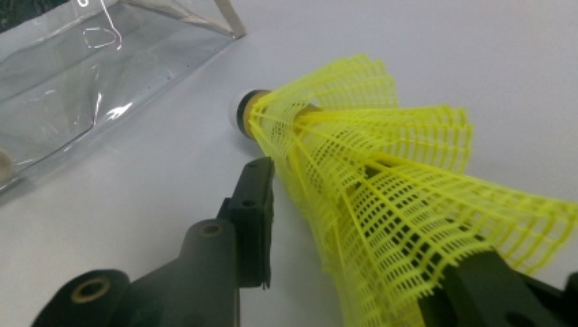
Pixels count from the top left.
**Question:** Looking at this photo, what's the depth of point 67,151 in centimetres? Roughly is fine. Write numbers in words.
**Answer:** eighteen centimetres

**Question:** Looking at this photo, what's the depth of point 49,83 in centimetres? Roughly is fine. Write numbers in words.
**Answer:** twenty-four centimetres

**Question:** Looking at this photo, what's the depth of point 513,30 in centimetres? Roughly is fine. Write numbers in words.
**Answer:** nineteen centimetres

